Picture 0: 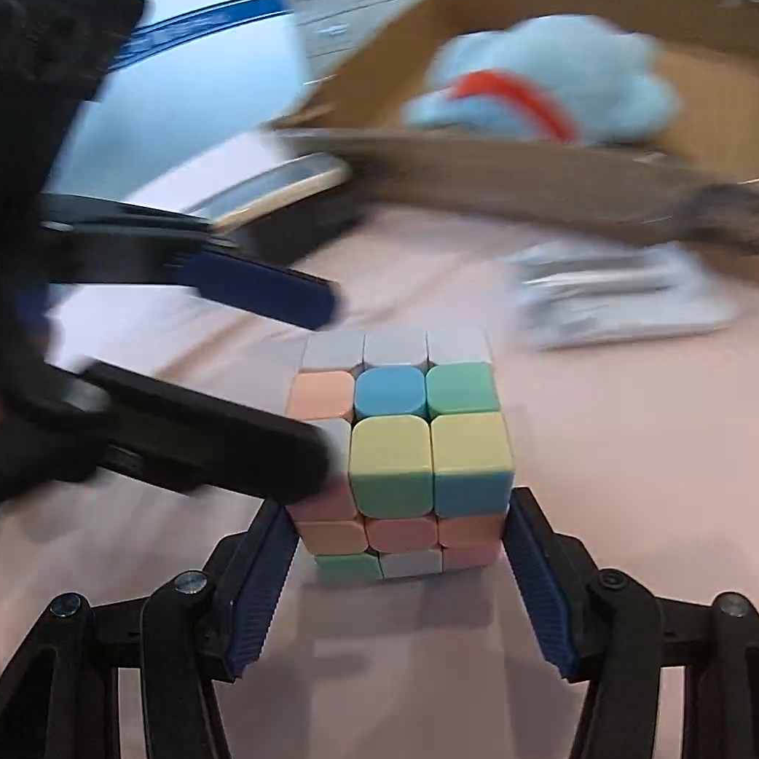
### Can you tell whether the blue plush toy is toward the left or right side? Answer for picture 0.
right

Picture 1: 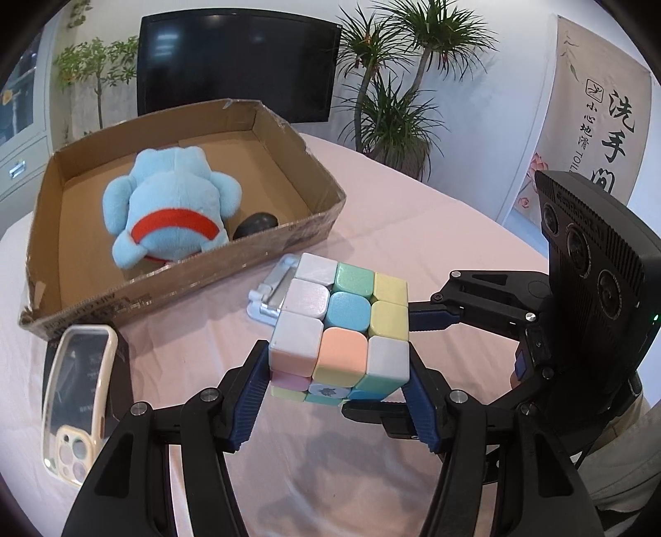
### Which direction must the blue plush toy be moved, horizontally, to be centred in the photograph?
right

